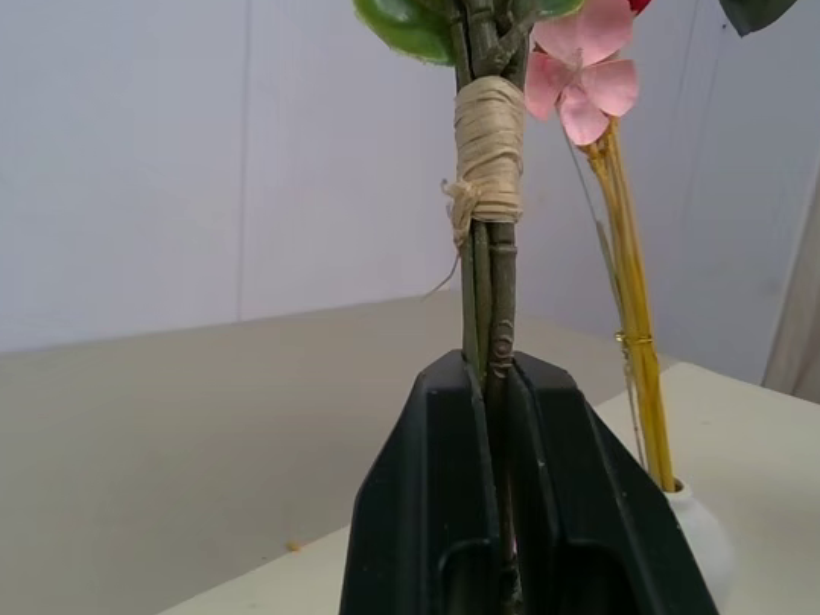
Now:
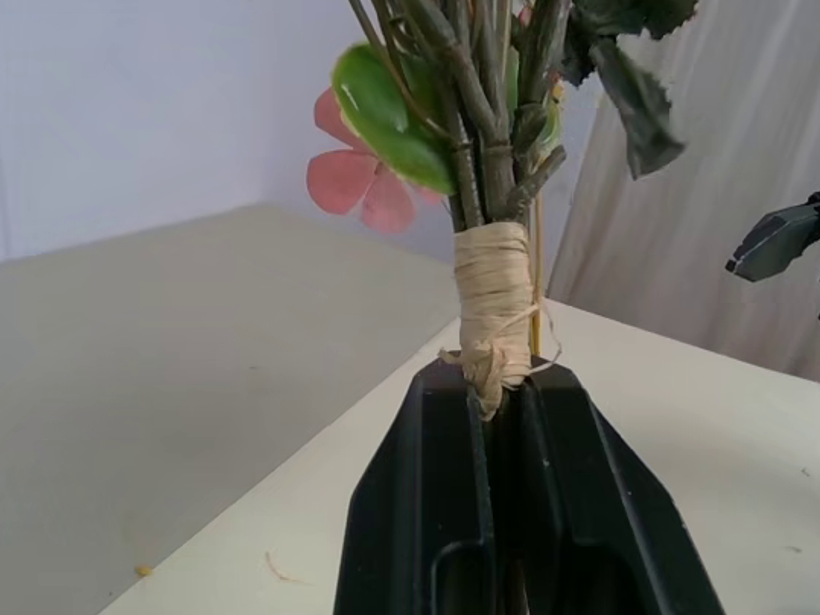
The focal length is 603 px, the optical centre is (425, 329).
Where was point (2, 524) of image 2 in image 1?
[194, 494]
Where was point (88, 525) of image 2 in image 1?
[258, 507]
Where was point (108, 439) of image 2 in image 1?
[287, 449]
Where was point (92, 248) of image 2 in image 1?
[302, 319]
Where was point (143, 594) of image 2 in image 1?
[290, 564]
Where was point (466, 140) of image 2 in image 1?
moved
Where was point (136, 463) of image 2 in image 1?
[305, 469]
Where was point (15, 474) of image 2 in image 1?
[211, 462]
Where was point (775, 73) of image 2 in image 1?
out of view
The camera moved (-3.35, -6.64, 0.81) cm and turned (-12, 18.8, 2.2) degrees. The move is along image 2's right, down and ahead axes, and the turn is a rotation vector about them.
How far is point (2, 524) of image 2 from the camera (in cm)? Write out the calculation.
Same point in image 1: (194, 494)
Lens distortion: small
Corrected for the turn = (194, 494) rotated by (12, -18.8, -2.2) degrees = (-55, 397)
Parallax in y = 397 - 524 = -127 px
Pixels from centre = 397 - 329 = 68 px
Depth = (focal length × move down - pixels from centre × move ahead) / parallax = (603 × (-6.64) - 68 × 0.81) / (-127) = (-4003.92 - 55.08) / (-127) = -4059 / (-127) = 32.0 cm
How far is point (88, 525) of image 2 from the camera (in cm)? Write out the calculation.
Same point in image 1: (258, 507)
Lens distortion: small
Corrected for the turn = (258, 507) rotated by (12, -18.8, -2.2) degrees = (33, 403)
Parallax in y = 403 - 525 = -122 px
Pixels from centre = 403 - 329 = 74 px
Depth = (focal length × move down - pixels from centre × move ahead) / parallax = (603 × (-6.64) - 74 × 0.81) / (-122) = (-4003.92 - 59.94) / (-122) = -4063.86 / (-122) = 33.3 cm
